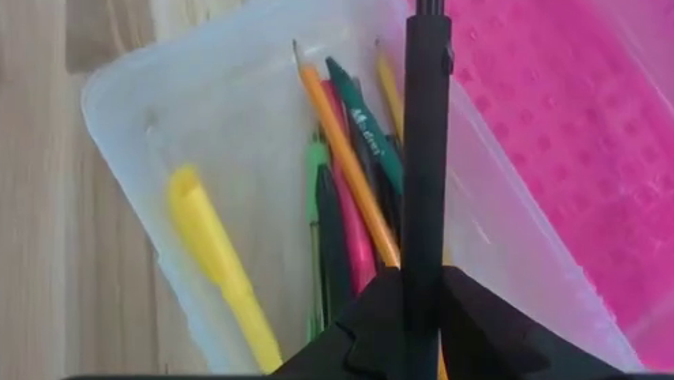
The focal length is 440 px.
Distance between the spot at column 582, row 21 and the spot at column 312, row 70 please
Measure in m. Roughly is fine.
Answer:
~0.16 metres
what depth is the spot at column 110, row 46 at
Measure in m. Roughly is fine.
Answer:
~0.21 metres
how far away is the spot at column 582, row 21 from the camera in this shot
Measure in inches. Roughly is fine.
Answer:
~9 inches
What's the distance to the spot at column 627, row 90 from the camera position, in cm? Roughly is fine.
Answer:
~23 centimetres
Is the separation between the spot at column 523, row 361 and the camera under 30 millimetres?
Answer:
no
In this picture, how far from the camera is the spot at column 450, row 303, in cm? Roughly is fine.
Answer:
~9 centimetres
